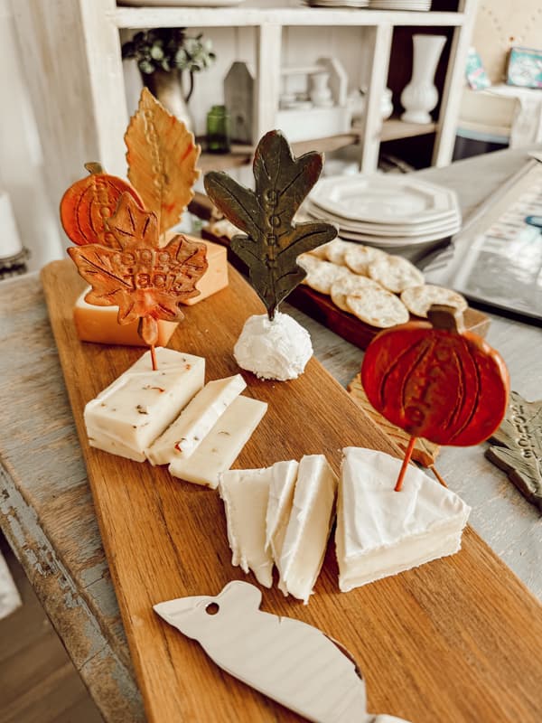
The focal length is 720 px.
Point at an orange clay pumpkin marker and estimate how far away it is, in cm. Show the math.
Position in the image: (435, 382)
Edges: (372, 342), (500, 420)
Span in the image = √((500 - 372)² + (420 - 342)²) = 150 px
Physical span ≈ 5.9 cm
Depth = focal length × physical span / span in the image = 720 × 5.9 / 150 = 28.3 cm
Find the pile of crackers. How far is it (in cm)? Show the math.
Position in the image: (373, 284)
Edges: (297, 258), (463, 309)
Span in the image = √((463 - 297)² + (309 - 258)²) = 174 px
Physical span ≈ 11.0 cm
Depth = focal length × physical span / span in the image = 720 × 11.0 / 174 = 45.5 cm
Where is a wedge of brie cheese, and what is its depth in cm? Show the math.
Position in the image: (391, 518)
Edges: (337, 518), (465, 520)
Span in the image = √((465 - 337)² + (520 - 518)²) = 128 px
Physical span ≈ 5.2 cm
Depth = focal length × physical span / span in the image = 720 × 5.2 / 128 = 29.2 cm
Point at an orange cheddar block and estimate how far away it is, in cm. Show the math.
Position in the image: (127, 333)
Edges: (79, 337), (227, 270)
Span in the image = √((227 - 79)² + (337 - 270)²) = 162 px
Physical span ≈ 9.3 cm
Depth = focal length × physical span / span in the image = 720 × 9.3 / 162 = 41.3 cm
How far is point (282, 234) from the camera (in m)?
0.364
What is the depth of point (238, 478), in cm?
31.4
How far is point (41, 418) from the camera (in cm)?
37.2
